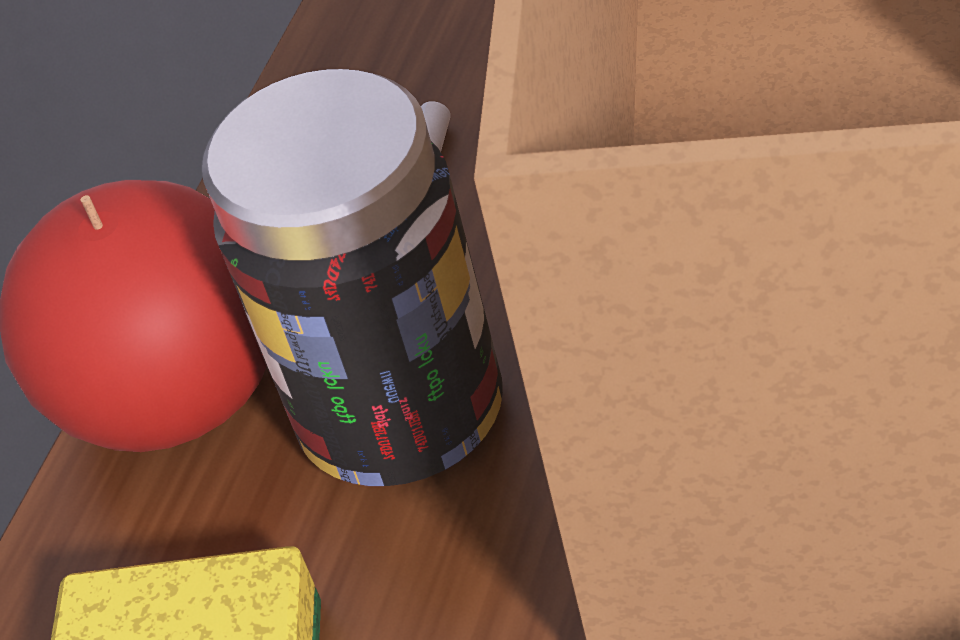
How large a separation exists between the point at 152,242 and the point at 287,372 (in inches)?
2.03

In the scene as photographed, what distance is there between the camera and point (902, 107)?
0.538 m

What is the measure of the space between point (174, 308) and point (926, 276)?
0.702 ft

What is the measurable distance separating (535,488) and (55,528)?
0.136m

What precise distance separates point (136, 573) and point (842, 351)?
20.1 centimetres

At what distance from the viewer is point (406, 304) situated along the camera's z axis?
1.394ft

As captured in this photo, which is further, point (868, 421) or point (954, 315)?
point (868, 421)

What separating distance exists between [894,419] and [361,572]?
0.557 feet

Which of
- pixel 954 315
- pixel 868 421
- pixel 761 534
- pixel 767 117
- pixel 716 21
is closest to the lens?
pixel 954 315

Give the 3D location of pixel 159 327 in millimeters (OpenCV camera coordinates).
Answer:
(-83, 2, 453)

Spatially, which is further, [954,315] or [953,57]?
[953,57]

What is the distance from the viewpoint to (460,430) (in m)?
0.465

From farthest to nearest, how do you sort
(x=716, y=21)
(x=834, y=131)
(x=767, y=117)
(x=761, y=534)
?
1. (x=716, y=21)
2. (x=767, y=117)
3. (x=761, y=534)
4. (x=834, y=131)

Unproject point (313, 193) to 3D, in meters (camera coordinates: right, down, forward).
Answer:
(-0.039, -0.029, 0.405)

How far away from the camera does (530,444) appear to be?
1.572 feet

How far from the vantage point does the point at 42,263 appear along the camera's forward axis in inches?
18.17

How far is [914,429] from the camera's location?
0.344 m

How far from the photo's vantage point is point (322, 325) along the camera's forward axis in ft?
1.389

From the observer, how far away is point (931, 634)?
39.9 cm

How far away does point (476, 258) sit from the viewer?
53.1 cm

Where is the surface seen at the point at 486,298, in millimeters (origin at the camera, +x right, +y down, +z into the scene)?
(2, -6, 519)

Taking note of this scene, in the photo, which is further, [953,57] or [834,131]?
[953,57]

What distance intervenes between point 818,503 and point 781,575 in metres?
0.028
